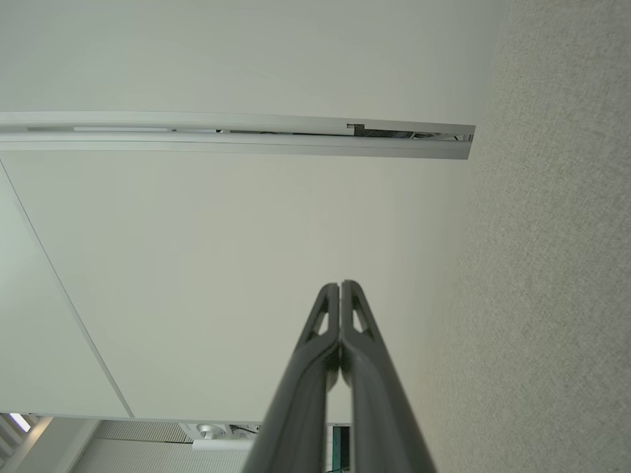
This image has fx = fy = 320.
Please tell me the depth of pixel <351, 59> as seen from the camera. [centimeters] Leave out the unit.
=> 52.8
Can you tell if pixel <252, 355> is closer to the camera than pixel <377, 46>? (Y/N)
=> N.
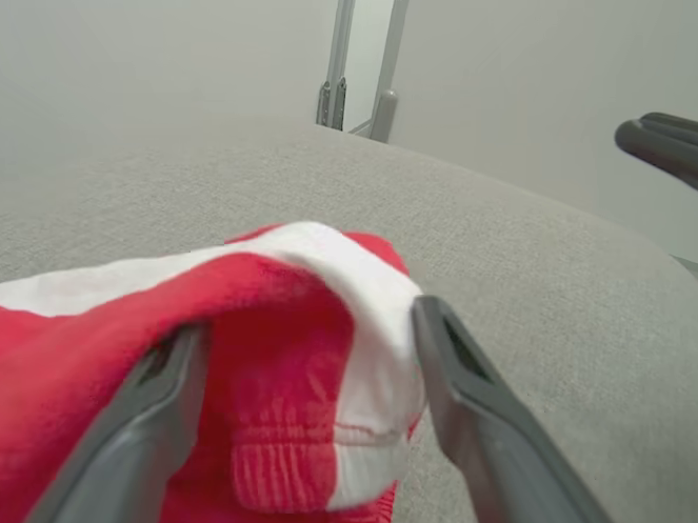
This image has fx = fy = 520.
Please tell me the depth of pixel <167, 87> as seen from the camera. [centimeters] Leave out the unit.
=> 81.0
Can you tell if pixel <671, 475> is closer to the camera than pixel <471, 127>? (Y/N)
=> Y.
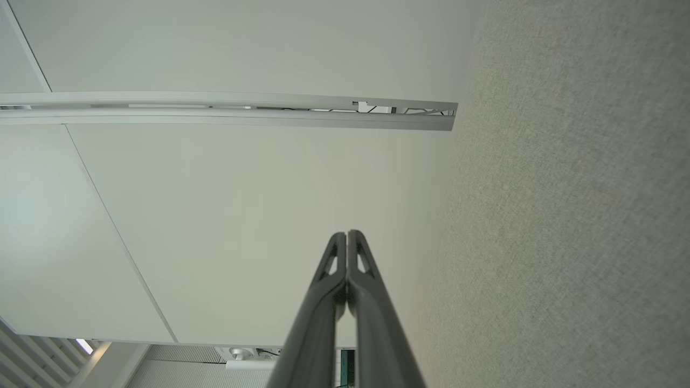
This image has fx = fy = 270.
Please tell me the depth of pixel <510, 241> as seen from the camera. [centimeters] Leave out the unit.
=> 21.6
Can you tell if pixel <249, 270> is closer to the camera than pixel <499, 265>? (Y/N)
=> N.
